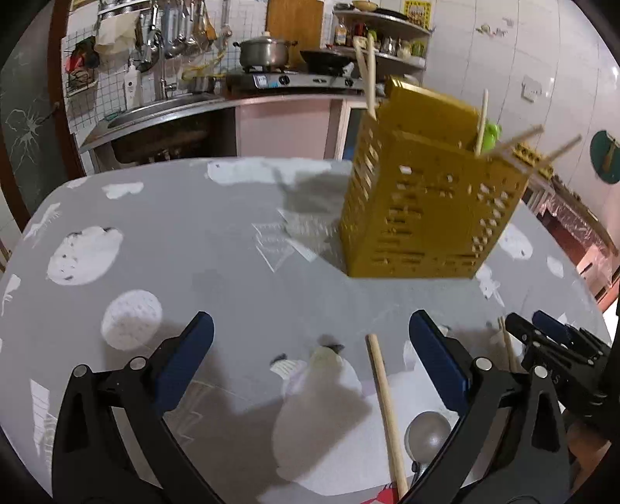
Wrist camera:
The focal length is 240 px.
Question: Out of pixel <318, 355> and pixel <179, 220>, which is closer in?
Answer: pixel <318, 355>

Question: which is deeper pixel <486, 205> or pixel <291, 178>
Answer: pixel <291, 178>

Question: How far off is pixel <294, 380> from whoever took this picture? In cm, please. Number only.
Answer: 14.1

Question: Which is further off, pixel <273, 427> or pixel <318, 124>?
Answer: pixel <318, 124>

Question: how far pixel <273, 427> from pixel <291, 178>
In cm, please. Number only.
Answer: 27.9

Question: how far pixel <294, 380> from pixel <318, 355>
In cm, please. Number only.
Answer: 2.5

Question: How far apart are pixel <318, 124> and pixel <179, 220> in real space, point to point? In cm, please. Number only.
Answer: 111.6

